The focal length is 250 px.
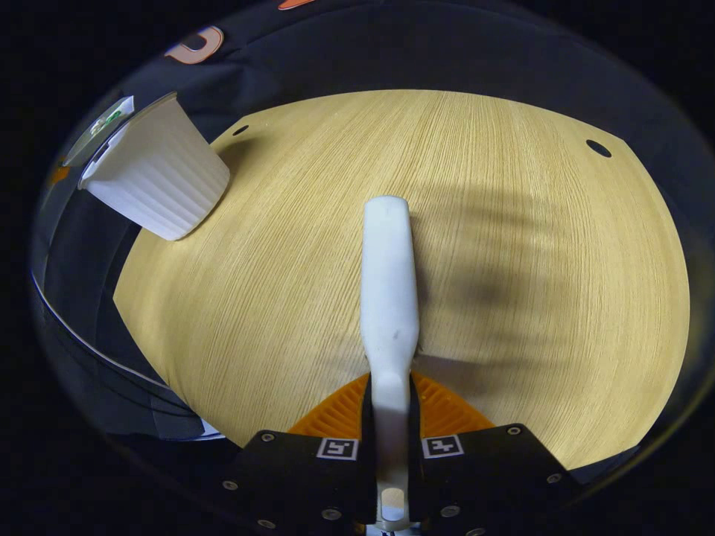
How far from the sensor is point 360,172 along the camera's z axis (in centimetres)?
28.4

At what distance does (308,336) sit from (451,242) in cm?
15.8

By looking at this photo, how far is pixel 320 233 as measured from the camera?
0.840ft

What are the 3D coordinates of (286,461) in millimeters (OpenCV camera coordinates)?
(-27, 73, 55)

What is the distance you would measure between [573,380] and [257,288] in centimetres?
32.2

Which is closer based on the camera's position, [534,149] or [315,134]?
[534,149]

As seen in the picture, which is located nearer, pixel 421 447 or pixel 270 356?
pixel 421 447

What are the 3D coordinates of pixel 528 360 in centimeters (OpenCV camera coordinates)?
(13.2, 7.8, 14.3)

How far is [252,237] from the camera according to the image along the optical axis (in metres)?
0.29

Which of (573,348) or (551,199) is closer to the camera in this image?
(573,348)

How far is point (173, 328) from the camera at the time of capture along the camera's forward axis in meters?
0.27

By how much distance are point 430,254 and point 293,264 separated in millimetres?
136

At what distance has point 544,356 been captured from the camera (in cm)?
14.0

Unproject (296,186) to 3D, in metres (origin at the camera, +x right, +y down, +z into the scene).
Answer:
(-0.083, -0.126, 0.308)

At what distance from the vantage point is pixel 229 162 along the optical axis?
0.42 metres

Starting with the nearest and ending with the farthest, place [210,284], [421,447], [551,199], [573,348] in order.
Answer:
1. [421,447]
2. [573,348]
3. [551,199]
4. [210,284]

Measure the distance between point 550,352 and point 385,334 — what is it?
0.14 metres

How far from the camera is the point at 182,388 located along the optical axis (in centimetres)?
22.5

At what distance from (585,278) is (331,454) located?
0.804ft

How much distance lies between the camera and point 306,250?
25.2 cm

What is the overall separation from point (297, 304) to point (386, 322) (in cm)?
12.3

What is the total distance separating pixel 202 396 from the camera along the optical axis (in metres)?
0.21

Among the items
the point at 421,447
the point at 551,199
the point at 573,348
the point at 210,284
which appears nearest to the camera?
the point at 421,447
